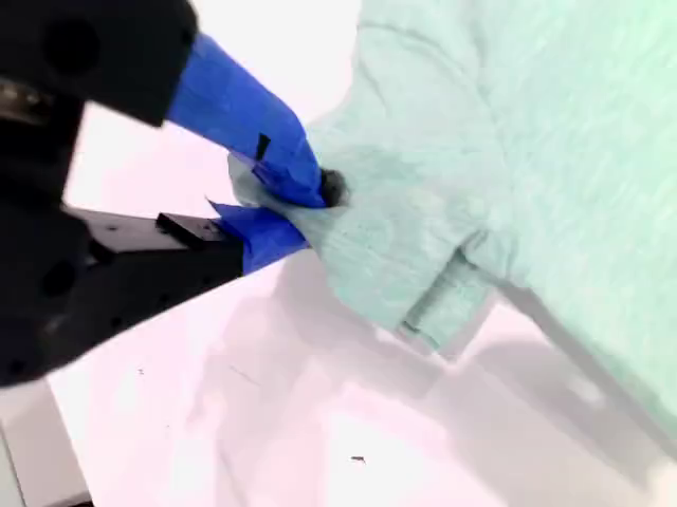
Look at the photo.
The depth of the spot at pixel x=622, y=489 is 9.5 centimetres.
